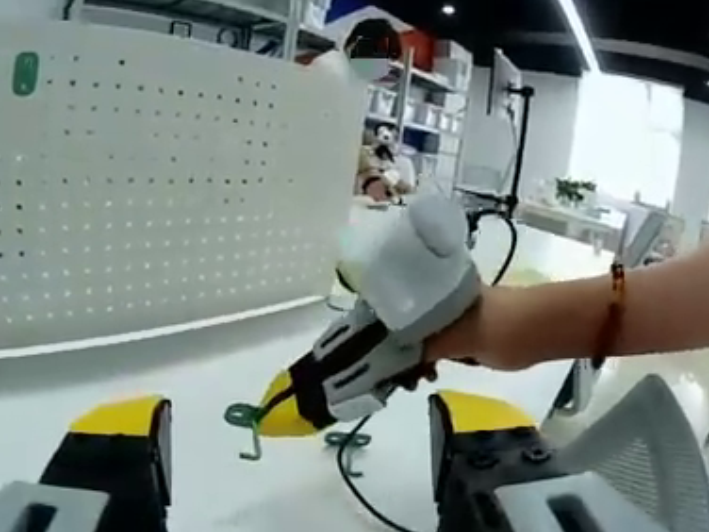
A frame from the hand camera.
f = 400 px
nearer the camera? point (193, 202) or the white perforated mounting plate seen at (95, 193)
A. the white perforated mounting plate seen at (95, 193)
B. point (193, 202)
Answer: A. the white perforated mounting plate seen at (95, 193)
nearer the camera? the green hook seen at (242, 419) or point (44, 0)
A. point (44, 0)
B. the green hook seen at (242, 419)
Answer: B. the green hook seen at (242, 419)
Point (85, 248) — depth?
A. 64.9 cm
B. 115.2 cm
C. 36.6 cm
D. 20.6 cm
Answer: C. 36.6 cm
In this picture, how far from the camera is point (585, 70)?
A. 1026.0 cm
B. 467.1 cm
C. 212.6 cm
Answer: B. 467.1 cm
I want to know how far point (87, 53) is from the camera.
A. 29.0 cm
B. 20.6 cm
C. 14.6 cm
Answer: A. 29.0 cm
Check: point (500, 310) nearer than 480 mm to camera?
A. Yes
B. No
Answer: A. Yes
